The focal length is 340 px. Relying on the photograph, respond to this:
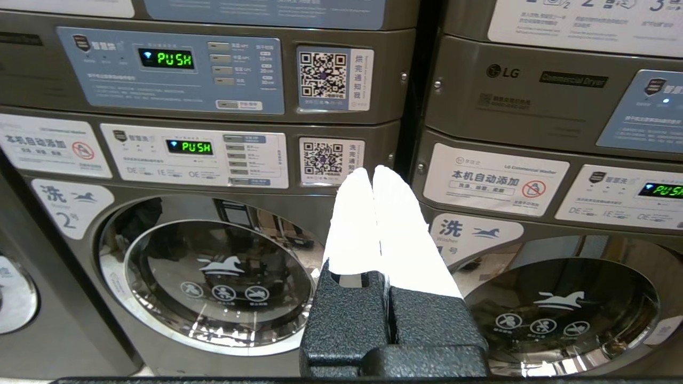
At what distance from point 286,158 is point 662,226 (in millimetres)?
618

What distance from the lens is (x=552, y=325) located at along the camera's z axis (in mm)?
786

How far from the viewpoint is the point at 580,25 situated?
397 mm

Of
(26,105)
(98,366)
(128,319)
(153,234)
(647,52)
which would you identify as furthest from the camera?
(98,366)

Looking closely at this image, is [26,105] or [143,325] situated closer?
[26,105]

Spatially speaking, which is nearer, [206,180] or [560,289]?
[206,180]

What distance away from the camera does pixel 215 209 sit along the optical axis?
2.131 ft

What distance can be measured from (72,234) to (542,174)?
873 mm

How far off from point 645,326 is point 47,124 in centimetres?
120.7

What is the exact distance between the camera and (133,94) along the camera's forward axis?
1.620ft

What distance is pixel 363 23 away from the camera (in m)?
0.436

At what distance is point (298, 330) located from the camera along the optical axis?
0.875 meters

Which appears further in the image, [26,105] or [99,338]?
[99,338]

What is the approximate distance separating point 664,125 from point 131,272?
3.234 ft

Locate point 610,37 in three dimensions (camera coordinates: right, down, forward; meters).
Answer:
(0.306, -0.179, 0.401)

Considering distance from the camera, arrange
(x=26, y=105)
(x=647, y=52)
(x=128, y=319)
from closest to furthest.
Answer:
(x=647, y=52), (x=26, y=105), (x=128, y=319)

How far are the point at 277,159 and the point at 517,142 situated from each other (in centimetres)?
36.0

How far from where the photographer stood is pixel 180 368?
3.436 feet

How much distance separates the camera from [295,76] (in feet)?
1.574

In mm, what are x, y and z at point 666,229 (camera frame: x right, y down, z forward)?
(523, 59, 566)

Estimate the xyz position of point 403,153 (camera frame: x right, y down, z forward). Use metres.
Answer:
(0.104, -0.070, 0.622)

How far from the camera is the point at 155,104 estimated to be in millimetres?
503

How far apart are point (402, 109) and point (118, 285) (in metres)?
0.742
